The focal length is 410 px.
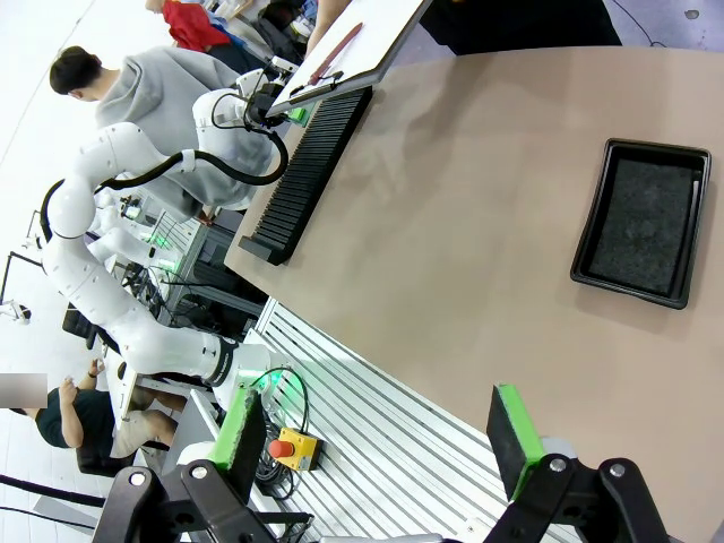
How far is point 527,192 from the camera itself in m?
0.51

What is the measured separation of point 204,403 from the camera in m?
1.12

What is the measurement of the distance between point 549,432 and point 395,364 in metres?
0.24

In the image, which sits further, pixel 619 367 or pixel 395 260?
pixel 395 260

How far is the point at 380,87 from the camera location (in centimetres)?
87.0

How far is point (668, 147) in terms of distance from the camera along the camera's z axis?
0.36m

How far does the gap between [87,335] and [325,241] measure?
13.799 ft

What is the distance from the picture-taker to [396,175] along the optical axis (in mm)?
718

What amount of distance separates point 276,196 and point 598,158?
0.73 m

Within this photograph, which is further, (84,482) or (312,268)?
(84,482)

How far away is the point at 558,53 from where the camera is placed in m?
0.54

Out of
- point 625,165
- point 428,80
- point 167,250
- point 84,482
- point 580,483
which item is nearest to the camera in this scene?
point 580,483

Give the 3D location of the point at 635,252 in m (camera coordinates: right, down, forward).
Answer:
(0.297, -0.029, 0.376)

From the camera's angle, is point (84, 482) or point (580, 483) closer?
point (580, 483)

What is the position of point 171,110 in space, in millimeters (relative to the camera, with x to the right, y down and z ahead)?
(-603, -532, 1107)

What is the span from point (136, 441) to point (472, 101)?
8.291 ft

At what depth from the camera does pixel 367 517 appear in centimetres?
67.9

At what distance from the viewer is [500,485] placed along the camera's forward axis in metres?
0.54

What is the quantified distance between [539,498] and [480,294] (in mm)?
451

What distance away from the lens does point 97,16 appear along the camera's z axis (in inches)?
123.73

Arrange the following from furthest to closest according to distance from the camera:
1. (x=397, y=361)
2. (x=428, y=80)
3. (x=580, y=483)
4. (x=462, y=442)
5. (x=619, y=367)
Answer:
1. (x=428, y=80)
2. (x=462, y=442)
3. (x=397, y=361)
4. (x=619, y=367)
5. (x=580, y=483)

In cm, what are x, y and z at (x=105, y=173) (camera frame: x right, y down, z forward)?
(-51.3, -21.1, 68.0)

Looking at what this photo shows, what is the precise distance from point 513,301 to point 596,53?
41.7 cm
